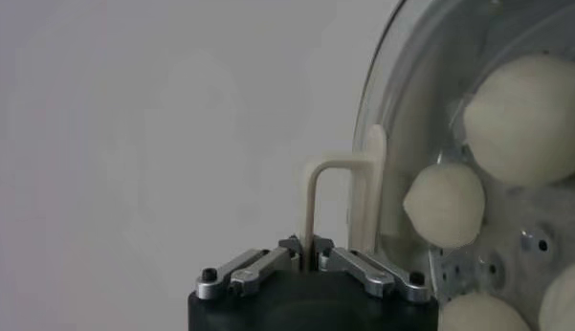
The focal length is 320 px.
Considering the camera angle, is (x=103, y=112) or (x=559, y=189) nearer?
(x=559, y=189)

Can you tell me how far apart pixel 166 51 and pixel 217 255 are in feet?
1.10

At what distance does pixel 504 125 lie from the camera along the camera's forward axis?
164 mm

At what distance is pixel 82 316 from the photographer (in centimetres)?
54.6

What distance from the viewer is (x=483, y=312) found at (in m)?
0.20

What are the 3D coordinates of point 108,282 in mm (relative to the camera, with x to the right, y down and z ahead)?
(-305, 199, 537)

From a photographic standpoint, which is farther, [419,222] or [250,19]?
[250,19]

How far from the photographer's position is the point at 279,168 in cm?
50.9

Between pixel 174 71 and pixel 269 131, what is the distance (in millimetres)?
168

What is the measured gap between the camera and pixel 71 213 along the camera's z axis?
512 millimetres

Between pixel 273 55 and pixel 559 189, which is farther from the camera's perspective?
pixel 273 55

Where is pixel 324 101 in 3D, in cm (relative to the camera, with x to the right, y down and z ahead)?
(5.9, -10.0, 49.2)

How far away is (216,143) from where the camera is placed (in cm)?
49.7

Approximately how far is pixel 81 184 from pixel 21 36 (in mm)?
229

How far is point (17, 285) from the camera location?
1.746ft

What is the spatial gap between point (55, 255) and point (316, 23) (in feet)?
1.85

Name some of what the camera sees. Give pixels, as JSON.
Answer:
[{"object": "thin handle", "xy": [310, 199]}, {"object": "cover", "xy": [415, 93]}]

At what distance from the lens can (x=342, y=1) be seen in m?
0.47
